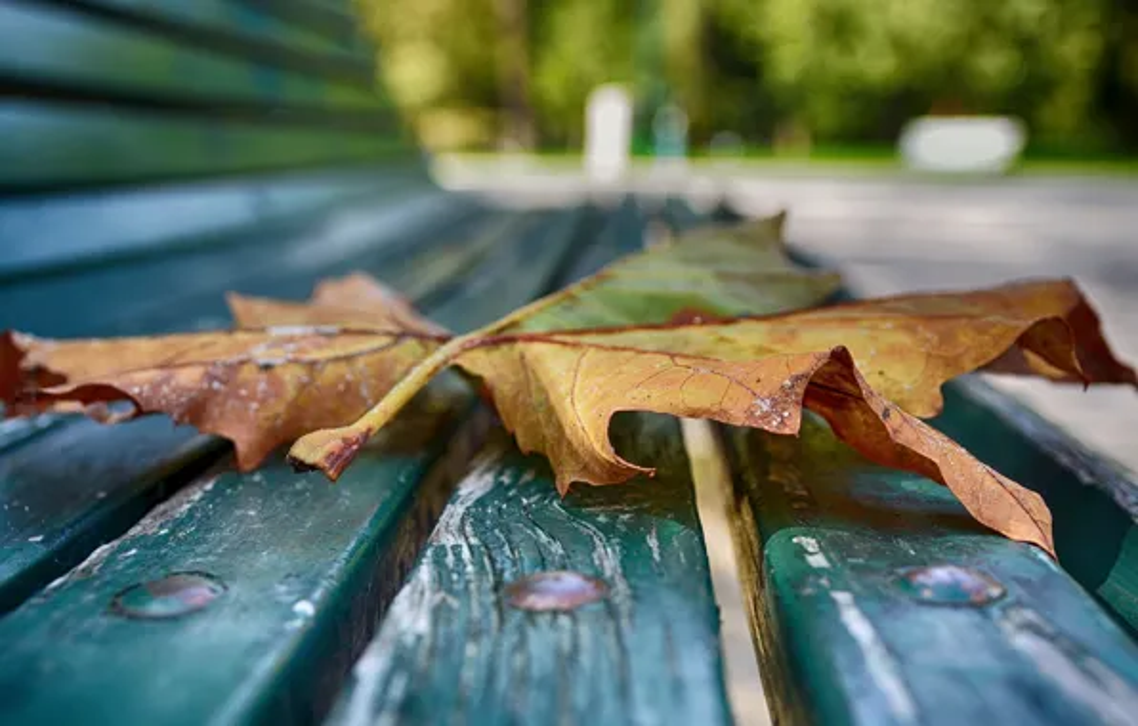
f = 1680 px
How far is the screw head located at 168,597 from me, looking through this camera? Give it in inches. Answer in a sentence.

In this image, the depth of the screw head located at 168,597 is roughly 10.6 inches.

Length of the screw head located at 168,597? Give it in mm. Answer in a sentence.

The real-world length of the screw head located at 168,597 comes to approximately 19 millimeters.

